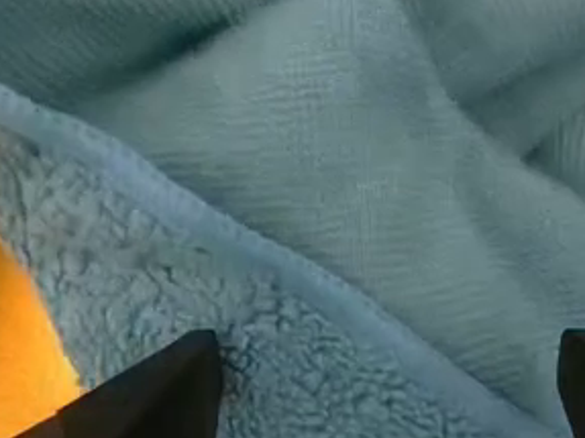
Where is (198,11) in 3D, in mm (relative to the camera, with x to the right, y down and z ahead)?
(-16, -36, 118)

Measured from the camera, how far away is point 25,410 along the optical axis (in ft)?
0.449

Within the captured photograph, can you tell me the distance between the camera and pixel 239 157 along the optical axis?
0.108m

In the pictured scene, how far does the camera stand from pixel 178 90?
114mm

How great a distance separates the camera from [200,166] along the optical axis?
10.7cm

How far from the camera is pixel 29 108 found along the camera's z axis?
102mm

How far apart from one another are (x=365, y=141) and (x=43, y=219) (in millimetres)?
54

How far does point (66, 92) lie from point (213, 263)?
0.127 feet

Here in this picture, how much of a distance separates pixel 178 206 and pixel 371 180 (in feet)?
0.108

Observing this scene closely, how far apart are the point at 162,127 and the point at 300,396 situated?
0.164 feet

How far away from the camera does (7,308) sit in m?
0.135

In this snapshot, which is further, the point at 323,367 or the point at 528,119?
the point at 528,119

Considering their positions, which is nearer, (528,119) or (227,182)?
(227,182)

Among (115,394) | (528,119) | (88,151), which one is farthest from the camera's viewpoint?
(528,119)

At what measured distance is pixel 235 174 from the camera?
4.22 inches

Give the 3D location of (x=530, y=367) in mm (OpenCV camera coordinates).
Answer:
(43, 27, 115)

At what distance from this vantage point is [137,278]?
0.108 m

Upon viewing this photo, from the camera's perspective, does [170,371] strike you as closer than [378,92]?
Yes

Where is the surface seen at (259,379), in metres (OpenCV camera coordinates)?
(-0.005, 0.027, 0.110)

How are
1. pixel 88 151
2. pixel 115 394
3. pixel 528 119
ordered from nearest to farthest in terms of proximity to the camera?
pixel 115 394 < pixel 88 151 < pixel 528 119

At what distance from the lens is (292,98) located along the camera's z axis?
11.0 cm

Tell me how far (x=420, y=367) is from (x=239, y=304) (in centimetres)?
3.2

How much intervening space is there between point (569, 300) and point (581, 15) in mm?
54
